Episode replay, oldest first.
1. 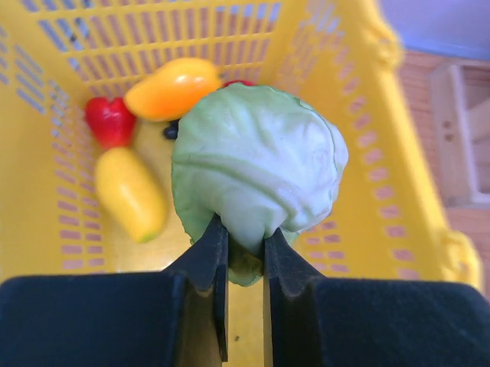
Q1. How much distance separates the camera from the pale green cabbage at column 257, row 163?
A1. 117 mm

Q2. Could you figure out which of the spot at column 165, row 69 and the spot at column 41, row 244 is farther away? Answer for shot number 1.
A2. the spot at column 165, row 69

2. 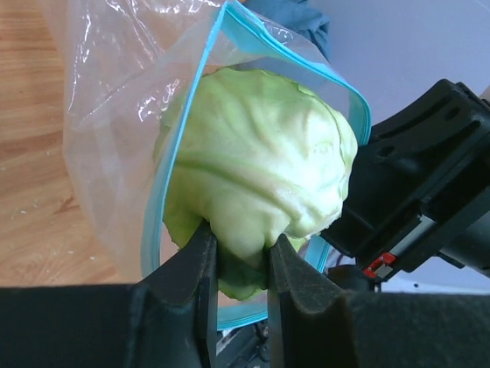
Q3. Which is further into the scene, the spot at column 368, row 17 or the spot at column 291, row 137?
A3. the spot at column 368, row 17

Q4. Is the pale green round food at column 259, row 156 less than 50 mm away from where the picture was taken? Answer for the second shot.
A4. no

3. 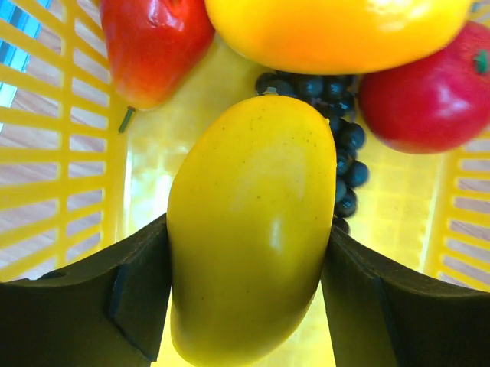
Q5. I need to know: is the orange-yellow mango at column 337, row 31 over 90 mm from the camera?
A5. yes

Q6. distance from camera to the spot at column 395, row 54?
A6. 138 mm

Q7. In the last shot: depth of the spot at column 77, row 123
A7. 169 mm

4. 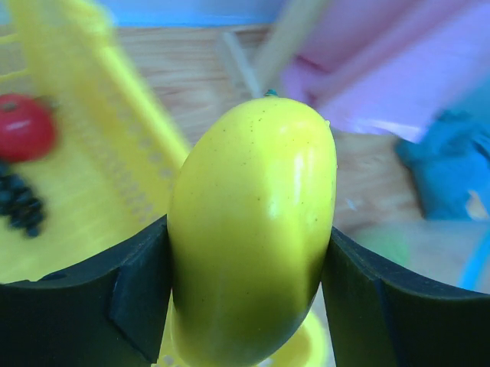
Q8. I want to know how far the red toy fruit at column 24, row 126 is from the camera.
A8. 338 mm

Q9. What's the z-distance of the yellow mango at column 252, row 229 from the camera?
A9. 96 mm

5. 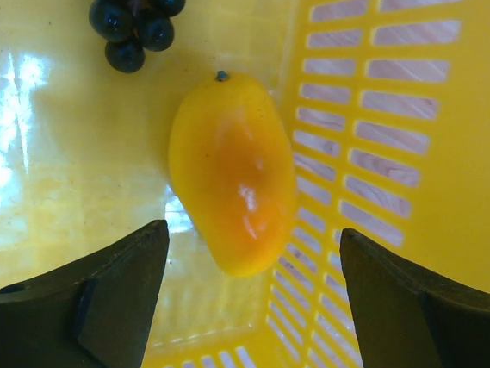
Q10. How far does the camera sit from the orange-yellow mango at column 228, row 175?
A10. 170 mm

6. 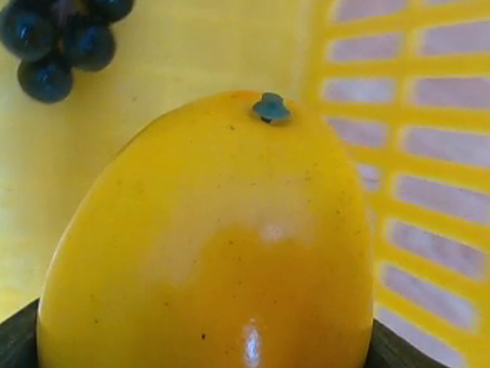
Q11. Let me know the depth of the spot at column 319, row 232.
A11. 99 mm

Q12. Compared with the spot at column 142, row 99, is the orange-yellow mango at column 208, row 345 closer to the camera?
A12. yes

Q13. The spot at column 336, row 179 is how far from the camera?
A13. 105 mm

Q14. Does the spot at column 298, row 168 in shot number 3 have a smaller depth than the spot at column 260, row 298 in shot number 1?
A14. yes

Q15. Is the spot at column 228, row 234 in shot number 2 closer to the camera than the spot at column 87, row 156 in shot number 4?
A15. yes

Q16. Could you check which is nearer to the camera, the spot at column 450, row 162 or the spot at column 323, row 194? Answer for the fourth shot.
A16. the spot at column 323, row 194

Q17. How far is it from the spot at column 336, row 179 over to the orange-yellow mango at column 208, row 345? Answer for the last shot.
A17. 36 mm

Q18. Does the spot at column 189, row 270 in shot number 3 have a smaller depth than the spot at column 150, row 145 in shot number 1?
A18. yes

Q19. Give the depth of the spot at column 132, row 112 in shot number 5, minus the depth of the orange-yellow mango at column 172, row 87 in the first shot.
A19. -159 mm

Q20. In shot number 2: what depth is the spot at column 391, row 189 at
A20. 182 mm

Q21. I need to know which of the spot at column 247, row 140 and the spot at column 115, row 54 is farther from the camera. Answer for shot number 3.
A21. the spot at column 115, row 54

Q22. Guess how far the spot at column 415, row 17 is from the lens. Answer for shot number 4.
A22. 292 mm

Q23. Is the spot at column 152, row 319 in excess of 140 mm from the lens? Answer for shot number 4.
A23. no

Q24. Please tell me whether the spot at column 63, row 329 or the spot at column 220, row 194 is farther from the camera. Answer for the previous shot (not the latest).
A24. the spot at column 220, row 194

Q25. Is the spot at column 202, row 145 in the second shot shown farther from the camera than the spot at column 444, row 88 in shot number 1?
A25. no

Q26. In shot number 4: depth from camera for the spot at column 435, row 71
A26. 286 mm

